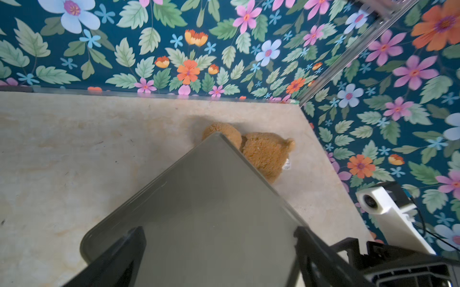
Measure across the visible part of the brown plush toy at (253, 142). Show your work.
Actual size ≈ 18.5 cm
Opposite edges: (222, 122), (284, 163)
Apparent size = √((284 - 222)² + (163 - 122)²) = 74 px
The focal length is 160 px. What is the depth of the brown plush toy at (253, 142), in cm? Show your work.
Depth = focal length · actual size / apparent size = 160 · 18.5 / 74 = 40.0 cm
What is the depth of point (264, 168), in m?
0.400
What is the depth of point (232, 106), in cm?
62.3
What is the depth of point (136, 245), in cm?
8.8
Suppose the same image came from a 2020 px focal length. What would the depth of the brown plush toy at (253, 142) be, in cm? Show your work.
Depth = focal length · actual size / apparent size = 2020 · 18.5 / 74 = 505.0 cm
